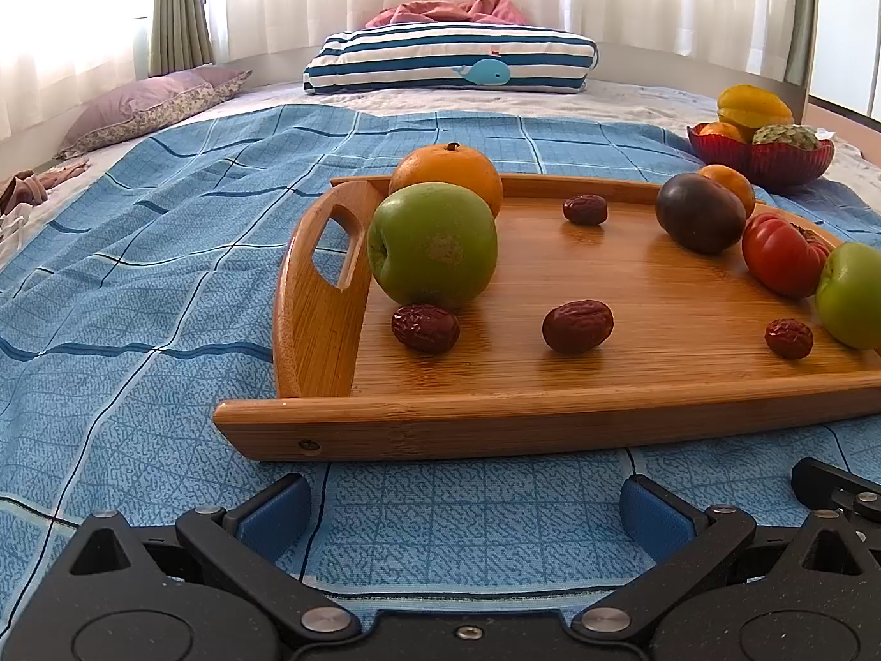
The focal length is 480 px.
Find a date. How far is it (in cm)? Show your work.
Position in the image: (425, 328)
Opposite edges: (391, 329), (459, 329)
Span in the image = 459 - 391 = 68 px
Actual span ≈ 2.8 cm
Depth = focal length × actual span / span in the image = 480 × 2.8 / 68 = 19.8 cm
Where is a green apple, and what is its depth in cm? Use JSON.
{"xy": [432, 245], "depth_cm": 18.9}
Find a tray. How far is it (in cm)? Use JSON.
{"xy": [598, 404], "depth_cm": 15.2}
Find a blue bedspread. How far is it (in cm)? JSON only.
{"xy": [120, 297], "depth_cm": 23.7}
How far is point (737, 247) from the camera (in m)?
0.303
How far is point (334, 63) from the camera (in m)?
0.976
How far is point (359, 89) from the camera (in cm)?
103.8
